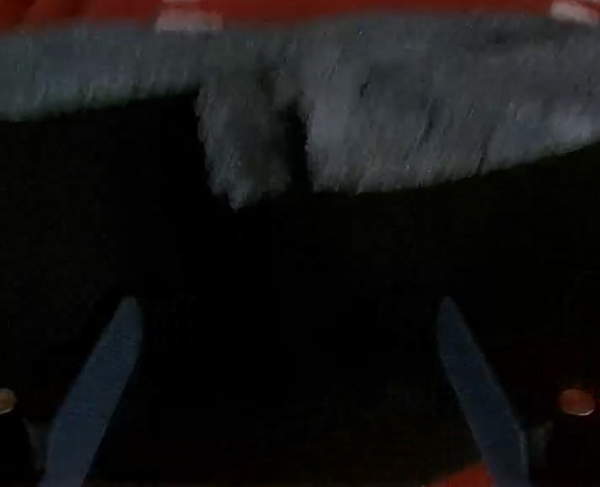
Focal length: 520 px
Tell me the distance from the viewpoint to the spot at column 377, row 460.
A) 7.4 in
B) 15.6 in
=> A)
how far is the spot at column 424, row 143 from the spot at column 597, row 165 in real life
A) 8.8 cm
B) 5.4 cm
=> A)
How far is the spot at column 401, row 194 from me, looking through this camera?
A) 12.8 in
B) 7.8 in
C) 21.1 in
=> B)
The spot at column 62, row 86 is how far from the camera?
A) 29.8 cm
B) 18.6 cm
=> B)
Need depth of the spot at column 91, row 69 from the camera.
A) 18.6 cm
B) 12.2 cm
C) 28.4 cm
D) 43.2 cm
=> A)
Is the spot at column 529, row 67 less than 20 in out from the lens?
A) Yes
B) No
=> A)
